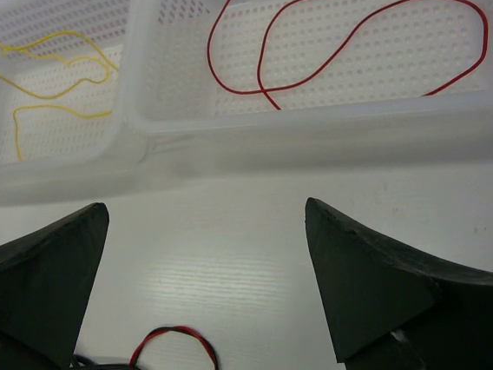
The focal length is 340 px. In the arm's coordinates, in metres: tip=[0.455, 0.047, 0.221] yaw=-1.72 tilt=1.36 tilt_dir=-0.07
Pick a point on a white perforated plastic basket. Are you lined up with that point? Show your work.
White perforated plastic basket: pixel (92, 0)
Where the gripper would land if lowered straight down: (288, 274)
Error right in the image ≈ -0.202 m
Error up in the image ≈ 0.342 m
Image right, in the arm's axes = (cos(yaw), sin(yaw)) = (cos(-1.72), sin(-1.72)) = (-0.149, -0.989)
Image up, in the arm's axes = (-sin(yaw), cos(yaw)) = (0.989, -0.149)
Move = error right × image right + error up × image up = -0.202 × (-0.149, -0.989) + 0.342 × (0.989, -0.149) = (0.368, 0.149) m
Target = tip + move = (0.455, 0.047) + (0.368, 0.149) = (0.823, 0.196) m
Distance to move = √(0.368² + 0.149²) = 0.397 m
Lined up (within 0.02 m)? 0.397 ≥ 0.02, so no
